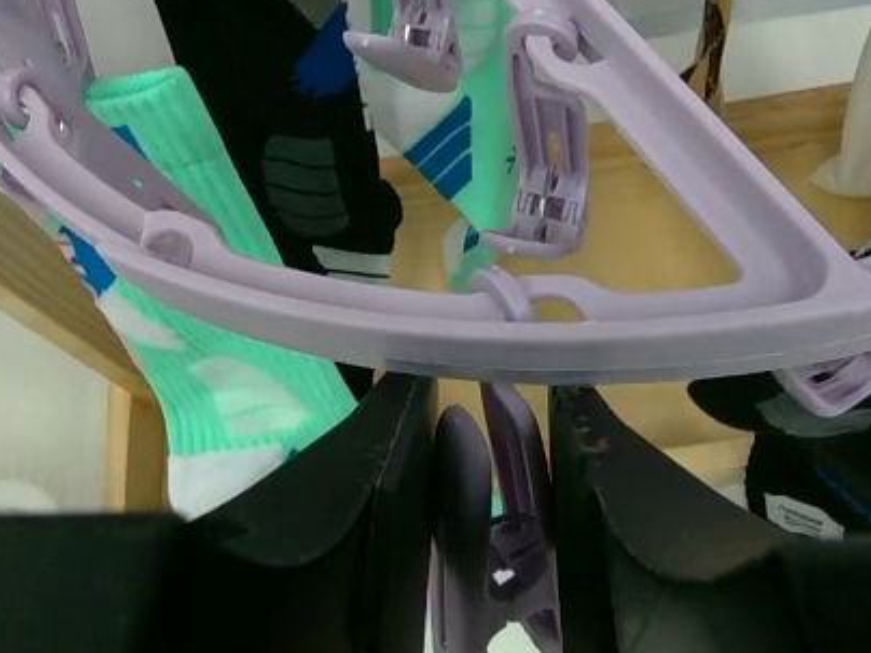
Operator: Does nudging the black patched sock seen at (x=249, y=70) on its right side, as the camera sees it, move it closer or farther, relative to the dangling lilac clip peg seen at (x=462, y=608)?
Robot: farther
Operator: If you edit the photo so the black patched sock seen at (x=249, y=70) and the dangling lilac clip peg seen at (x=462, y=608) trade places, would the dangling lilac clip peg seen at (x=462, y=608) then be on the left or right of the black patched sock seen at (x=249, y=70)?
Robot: left
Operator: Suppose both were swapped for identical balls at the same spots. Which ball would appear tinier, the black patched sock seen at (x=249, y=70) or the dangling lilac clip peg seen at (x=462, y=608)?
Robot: the black patched sock
